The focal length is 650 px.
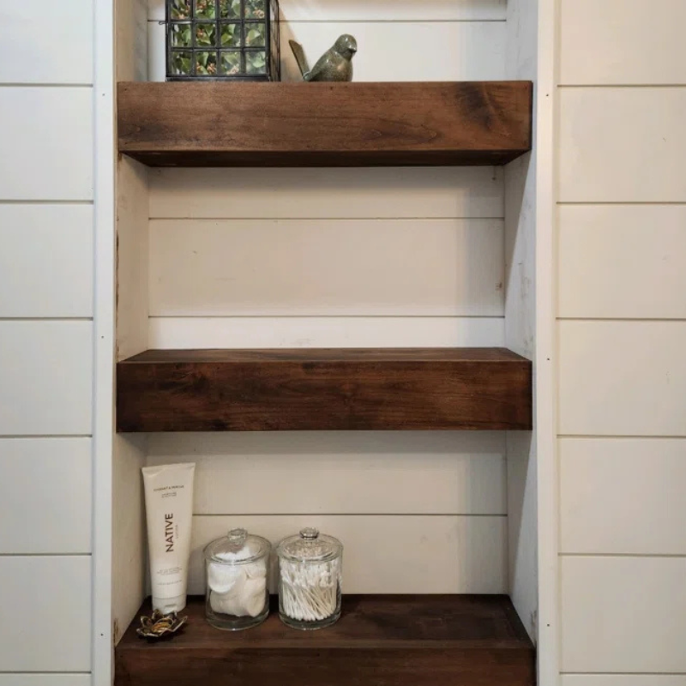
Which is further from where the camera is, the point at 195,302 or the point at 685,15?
the point at 195,302

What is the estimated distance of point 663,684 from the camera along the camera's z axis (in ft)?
2.82

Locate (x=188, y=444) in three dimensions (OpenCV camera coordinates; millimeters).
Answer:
(-243, 160, 1027)

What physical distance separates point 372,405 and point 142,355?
35cm

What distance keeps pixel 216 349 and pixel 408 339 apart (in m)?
0.30

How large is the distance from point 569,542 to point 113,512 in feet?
1.97

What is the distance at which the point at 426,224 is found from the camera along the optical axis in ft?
3.37

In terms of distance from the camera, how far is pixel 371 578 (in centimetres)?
103

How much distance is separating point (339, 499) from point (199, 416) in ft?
0.94

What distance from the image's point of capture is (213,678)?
2.83ft

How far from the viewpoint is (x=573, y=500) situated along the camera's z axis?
2.82 ft

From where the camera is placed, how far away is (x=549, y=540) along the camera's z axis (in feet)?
2.79

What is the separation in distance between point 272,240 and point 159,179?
0.66 ft

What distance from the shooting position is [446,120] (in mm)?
860

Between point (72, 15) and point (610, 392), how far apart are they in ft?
2.81

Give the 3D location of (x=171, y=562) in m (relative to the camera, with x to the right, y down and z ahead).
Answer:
(-0.25, 0.32, 0.94)

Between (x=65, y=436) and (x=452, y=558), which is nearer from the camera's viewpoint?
(x=65, y=436)

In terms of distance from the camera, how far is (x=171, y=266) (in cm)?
103

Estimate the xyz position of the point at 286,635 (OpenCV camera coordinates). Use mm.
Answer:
(-77, 403, 900)

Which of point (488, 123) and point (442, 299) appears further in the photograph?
point (442, 299)

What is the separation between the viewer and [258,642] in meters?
0.88
